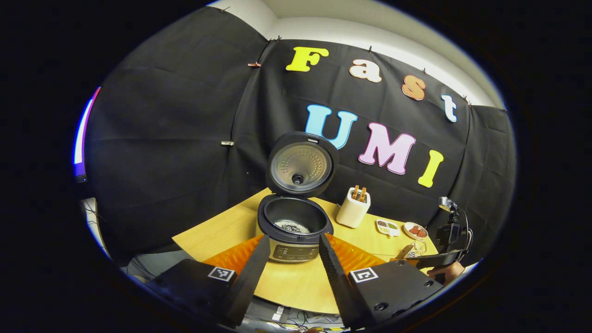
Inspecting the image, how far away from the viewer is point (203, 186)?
83.8cm

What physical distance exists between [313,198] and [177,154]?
866mm

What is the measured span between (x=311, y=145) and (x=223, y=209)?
98.4 cm

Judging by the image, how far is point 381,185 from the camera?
0.90m

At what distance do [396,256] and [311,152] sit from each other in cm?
62.7

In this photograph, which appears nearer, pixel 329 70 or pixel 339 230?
pixel 339 230

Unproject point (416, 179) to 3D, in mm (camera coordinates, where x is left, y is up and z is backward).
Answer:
(-826, -81, -809)

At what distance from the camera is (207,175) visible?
0.86m

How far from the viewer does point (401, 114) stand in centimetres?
76.4

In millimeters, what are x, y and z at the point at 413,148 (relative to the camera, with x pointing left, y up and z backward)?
(-766, 163, -782)

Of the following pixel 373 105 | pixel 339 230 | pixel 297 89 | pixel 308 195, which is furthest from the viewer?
pixel 297 89

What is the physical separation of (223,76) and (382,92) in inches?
41.62

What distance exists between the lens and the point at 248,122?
1.00m

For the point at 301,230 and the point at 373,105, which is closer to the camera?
the point at 301,230

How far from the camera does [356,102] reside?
0.84 metres

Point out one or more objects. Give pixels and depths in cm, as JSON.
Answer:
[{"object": "pot", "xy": [292, 226], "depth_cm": 49.7}]

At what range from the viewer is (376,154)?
87.0 cm

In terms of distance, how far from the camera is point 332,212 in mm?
792
